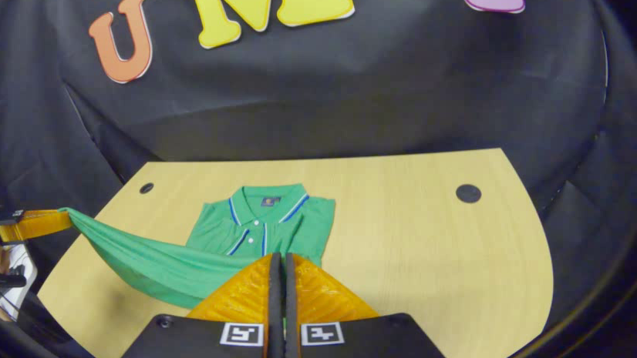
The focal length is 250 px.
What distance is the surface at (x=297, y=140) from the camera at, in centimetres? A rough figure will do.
59 centimetres from the camera.
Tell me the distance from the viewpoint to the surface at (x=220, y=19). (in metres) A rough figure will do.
Approximately 0.39 metres.
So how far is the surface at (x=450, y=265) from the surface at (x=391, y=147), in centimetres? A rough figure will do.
The distance is about 34 centimetres.
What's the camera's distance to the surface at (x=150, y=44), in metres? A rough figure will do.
It's roughly 0.44 metres from the lens.
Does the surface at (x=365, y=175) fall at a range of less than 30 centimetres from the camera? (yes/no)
No
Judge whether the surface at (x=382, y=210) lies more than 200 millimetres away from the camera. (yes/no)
Yes
